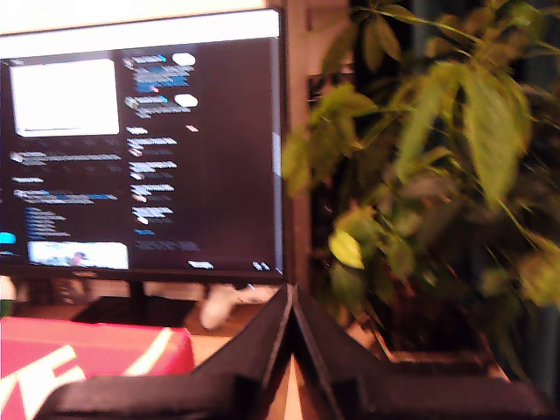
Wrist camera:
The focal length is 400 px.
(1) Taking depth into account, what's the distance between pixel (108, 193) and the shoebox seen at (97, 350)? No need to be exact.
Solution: 22 centimeters.
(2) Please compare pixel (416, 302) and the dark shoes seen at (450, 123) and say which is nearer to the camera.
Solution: Dark shoes not found.
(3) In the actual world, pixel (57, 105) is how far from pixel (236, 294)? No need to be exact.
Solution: 37 centimeters.
